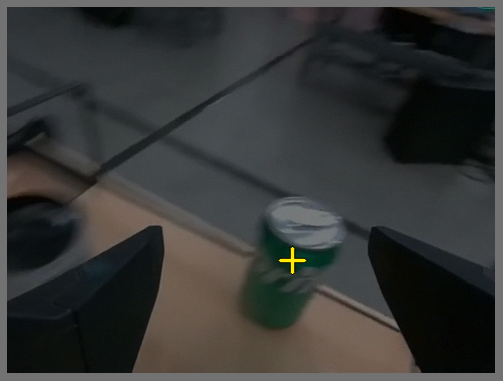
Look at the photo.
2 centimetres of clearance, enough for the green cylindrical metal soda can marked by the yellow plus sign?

no

